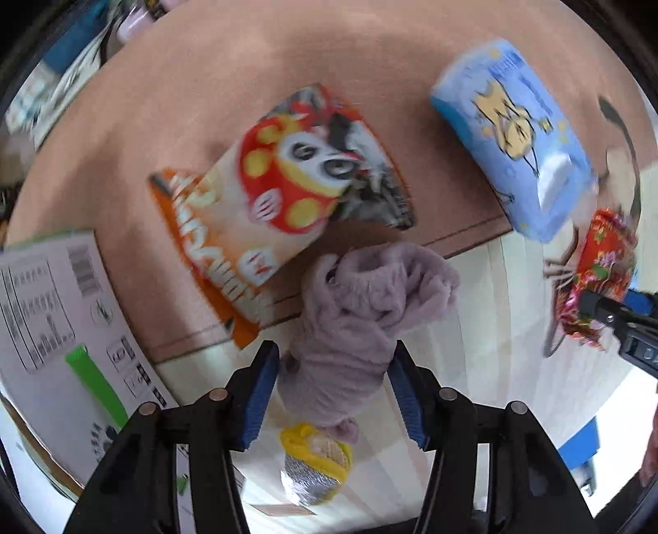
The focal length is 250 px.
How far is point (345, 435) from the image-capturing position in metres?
0.113

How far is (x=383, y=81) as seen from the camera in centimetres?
7.7

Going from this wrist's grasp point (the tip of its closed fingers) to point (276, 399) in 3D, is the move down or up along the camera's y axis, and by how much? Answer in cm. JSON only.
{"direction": "down", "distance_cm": 3.1}

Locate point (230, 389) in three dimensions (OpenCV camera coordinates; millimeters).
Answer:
(-35, 39, 78)

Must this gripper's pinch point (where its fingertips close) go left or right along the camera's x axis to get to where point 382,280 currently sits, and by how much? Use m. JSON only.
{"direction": "right", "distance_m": 0.018}

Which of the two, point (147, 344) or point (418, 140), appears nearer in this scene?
point (418, 140)

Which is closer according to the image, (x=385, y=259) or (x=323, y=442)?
(x=385, y=259)

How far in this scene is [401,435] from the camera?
0.425 feet

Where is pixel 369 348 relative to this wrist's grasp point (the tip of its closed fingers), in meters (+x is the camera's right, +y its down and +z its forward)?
(0.015, -0.008, -0.038)

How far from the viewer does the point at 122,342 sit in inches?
4.13

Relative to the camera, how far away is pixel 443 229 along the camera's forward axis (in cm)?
9.5

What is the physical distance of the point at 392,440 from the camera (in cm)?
13.1

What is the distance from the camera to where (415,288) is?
92 millimetres

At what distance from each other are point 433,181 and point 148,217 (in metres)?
0.124

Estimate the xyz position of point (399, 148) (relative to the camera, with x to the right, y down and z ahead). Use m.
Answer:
(0.026, -0.050, 0.085)

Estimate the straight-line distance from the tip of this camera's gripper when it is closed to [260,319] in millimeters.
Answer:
42

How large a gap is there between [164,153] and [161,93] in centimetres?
3.4

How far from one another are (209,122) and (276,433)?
0.542 feet

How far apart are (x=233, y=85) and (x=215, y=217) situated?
58 mm

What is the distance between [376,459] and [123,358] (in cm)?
17.3

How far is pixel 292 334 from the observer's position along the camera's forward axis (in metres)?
0.110

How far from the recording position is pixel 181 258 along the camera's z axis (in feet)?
0.315

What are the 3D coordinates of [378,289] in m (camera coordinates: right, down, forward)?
(0.017, 0.004, 0.088)

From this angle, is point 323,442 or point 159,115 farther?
point 323,442

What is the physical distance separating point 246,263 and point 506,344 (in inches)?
5.46
